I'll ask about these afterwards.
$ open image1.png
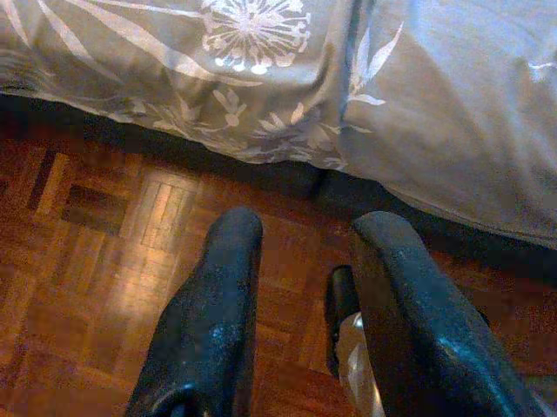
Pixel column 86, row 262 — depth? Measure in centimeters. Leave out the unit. 68.7
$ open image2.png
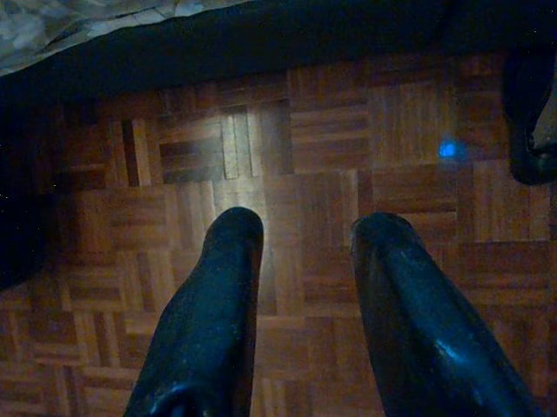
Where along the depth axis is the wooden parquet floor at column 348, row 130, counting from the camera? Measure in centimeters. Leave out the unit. 59.6
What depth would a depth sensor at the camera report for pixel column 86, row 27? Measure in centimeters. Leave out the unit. 34.5
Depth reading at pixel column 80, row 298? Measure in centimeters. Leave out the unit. 75.3
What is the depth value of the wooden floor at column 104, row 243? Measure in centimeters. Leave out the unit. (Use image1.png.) 69.0
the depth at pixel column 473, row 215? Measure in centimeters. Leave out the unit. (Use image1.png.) 34.0
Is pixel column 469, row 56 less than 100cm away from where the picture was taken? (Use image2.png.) yes
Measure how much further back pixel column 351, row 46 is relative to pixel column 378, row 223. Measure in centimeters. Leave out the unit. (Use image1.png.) 14.5
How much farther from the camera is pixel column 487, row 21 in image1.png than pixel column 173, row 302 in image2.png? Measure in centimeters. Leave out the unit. 16.0
